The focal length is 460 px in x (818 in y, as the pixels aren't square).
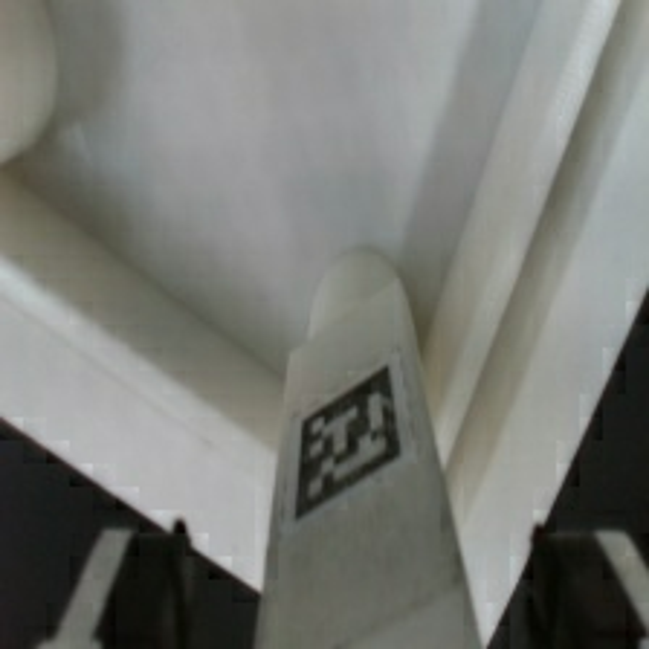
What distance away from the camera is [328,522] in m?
0.073

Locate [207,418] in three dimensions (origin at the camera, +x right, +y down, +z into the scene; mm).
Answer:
(-33, 15, 123)

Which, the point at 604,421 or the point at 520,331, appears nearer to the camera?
the point at 520,331

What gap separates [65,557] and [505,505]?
0.152 metres

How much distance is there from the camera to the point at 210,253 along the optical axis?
0.455ft

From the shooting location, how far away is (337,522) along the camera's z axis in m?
0.072

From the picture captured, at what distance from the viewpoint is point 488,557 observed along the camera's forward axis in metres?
0.130

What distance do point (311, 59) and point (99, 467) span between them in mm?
86

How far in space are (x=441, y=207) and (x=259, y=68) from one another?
0.057 m

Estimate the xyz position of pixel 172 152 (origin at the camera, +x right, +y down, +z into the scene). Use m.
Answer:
(-0.045, -0.027, 0.132)

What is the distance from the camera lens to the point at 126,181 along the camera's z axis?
0.134 metres

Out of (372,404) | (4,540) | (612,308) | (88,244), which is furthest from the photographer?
(4,540)

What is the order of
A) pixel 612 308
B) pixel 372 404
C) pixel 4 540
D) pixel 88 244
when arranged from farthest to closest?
pixel 4 540, pixel 88 244, pixel 612 308, pixel 372 404

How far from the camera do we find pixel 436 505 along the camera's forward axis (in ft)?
0.220

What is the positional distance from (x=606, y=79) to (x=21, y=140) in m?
0.144

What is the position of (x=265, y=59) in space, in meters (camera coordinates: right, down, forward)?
(-0.018, -0.040, 0.127)

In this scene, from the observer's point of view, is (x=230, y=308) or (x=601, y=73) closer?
(x=601, y=73)

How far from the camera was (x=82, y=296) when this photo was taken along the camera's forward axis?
122 millimetres

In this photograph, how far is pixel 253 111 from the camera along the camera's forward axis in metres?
0.130

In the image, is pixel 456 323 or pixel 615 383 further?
pixel 615 383

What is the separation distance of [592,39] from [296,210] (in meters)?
0.078

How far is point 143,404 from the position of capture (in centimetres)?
12.2

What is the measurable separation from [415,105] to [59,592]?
0.527 feet
